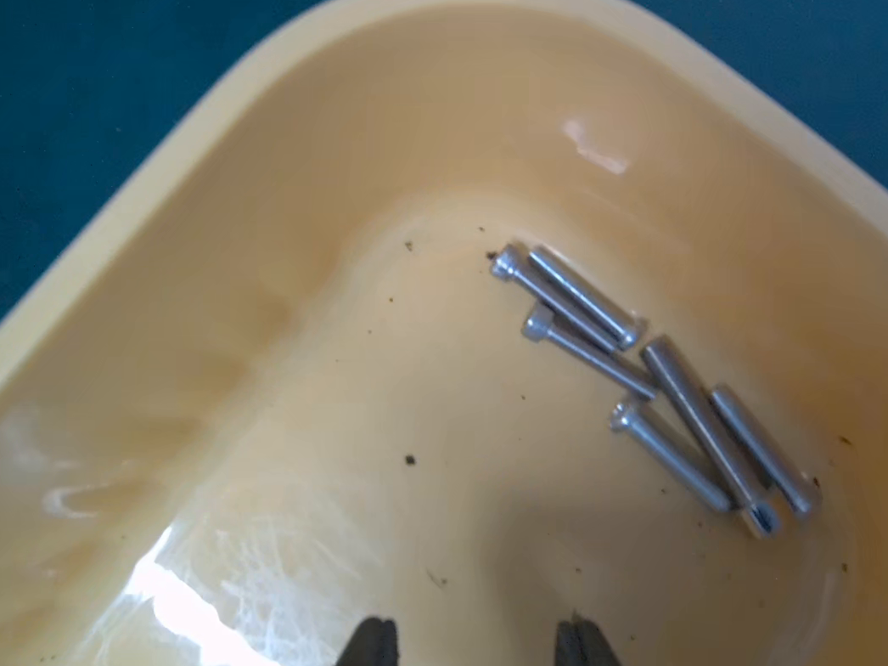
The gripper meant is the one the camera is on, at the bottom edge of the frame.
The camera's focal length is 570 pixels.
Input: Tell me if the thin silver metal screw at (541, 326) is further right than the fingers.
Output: Yep.
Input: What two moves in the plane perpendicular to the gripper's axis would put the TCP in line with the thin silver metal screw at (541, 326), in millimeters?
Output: Right: 22 mm, up: 26 mm.
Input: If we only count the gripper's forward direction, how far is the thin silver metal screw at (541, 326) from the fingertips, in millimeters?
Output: 68 mm.
